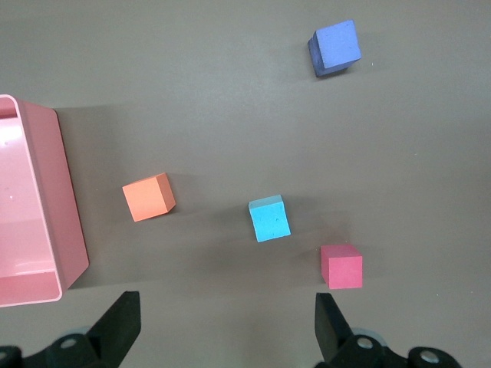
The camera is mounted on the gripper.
1. gripper to the orange cube: go left or go right?
left
2. how much up/down does the arm need to go, in the end effector's frame, to face the orange cube straight on
Round it.
2 centimeters up
3. Straight-line distance, gripper fingertips to the block near (333,45)? Round it.
42 centimeters
4. What's the range from the camera to the orange cube? Round it.
49 centimeters
